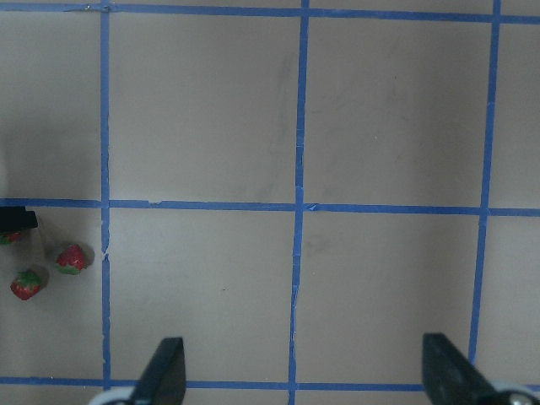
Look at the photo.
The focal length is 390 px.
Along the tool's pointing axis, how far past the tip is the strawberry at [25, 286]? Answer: 30.3 centimeters
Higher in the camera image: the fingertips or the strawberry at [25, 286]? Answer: The strawberry at [25, 286]
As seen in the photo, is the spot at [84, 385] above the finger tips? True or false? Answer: False
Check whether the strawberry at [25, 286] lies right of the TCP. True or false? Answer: False
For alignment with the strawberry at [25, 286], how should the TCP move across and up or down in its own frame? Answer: Left: 31.3 centimeters / down: 7.5 centimeters
